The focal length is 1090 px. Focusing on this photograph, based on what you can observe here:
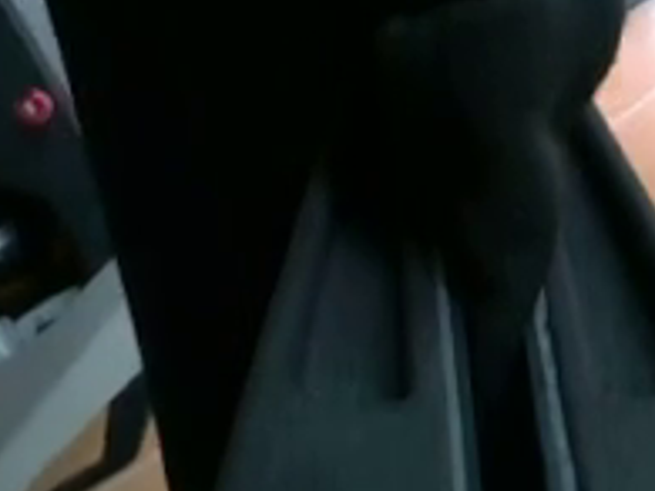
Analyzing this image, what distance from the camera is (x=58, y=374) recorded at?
91.3 centimetres

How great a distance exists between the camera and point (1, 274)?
98.8 centimetres

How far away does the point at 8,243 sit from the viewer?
0.970 meters

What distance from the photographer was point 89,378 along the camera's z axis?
91.7cm

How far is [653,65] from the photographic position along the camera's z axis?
1135 mm

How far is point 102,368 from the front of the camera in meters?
0.918
